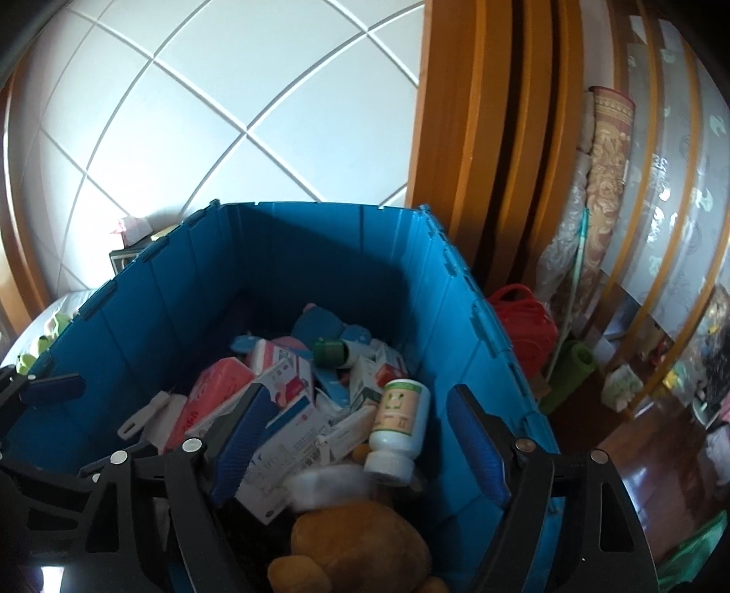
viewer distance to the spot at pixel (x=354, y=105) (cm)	57.9
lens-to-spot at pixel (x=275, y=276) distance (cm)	55.0
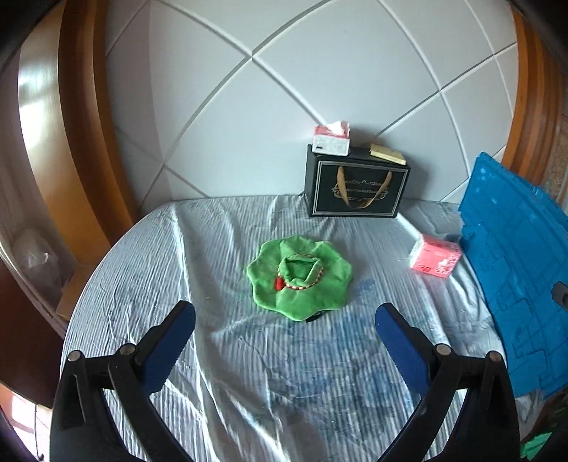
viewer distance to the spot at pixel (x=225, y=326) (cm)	36.0
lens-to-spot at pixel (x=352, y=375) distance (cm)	29.4
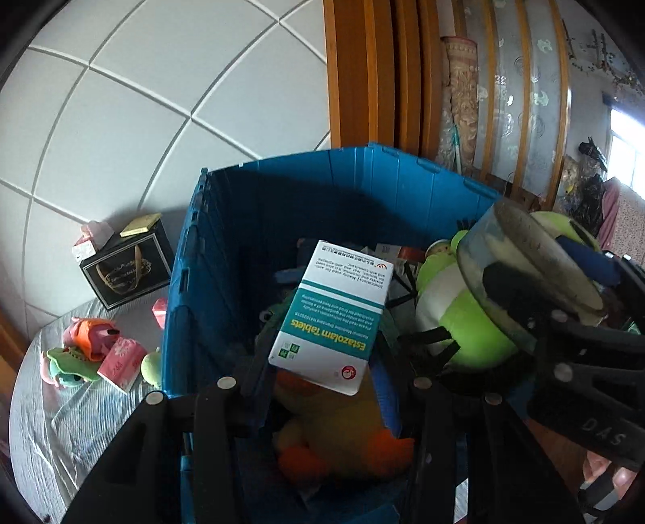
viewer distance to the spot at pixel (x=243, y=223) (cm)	53.7
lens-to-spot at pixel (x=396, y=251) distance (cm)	45.9
